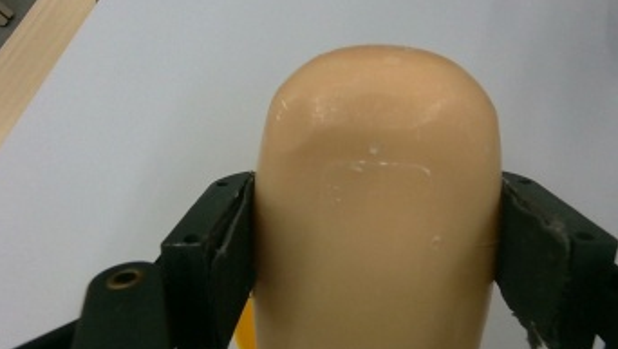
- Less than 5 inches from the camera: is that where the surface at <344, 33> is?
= No
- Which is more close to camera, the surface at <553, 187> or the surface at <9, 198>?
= surface at <553, 187>
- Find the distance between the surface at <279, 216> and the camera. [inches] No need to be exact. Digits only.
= 3
